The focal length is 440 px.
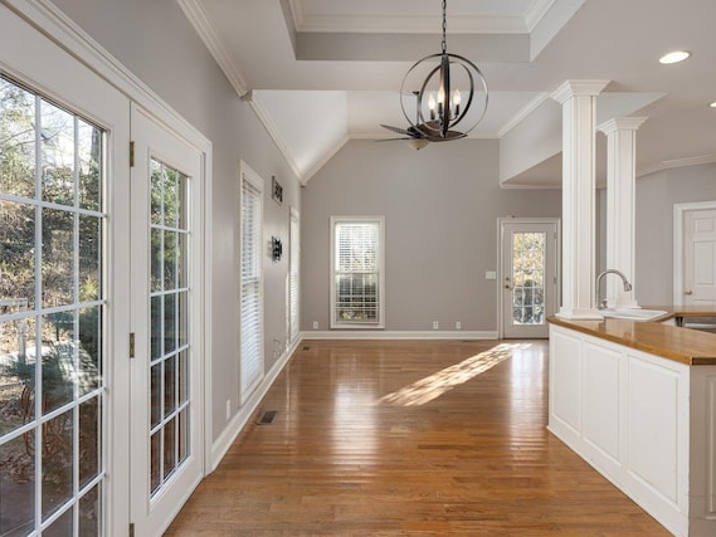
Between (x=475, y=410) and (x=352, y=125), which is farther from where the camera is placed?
(x=352, y=125)

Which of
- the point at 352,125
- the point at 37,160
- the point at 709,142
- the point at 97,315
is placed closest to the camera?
the point at 37,160

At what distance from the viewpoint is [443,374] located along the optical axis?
5277mm

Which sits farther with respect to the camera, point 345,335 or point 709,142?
point 345,335

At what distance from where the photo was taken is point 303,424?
11.7 ft

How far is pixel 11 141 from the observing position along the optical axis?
1156 millimetres

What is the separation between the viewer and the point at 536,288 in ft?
25.3

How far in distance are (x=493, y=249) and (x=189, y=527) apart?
6.58 m

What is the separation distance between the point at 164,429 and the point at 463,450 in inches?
78.7

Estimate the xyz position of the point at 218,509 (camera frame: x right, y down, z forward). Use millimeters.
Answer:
(-745, 1286, 2316)

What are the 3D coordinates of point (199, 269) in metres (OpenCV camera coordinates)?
(-0.93, 0.01, 2.55)

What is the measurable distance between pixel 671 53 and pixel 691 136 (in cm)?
255

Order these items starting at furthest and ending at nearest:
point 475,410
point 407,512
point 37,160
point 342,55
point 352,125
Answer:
point 352,125
point 475,410
point 342,55
point 407,512
point 37,160

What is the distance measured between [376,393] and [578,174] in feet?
8.84

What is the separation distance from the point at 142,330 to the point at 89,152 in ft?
2.48

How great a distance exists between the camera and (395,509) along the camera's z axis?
234 cm

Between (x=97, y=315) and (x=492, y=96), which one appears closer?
(x=97, y=315)

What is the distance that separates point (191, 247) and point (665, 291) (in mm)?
6606

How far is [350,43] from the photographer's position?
306 cm

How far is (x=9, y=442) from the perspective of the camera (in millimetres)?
1156

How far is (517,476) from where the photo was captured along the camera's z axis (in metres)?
2.73

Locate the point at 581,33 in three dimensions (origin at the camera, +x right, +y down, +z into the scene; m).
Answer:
(1.34, -1.41, 2.66)

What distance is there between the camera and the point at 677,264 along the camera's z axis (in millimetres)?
6192
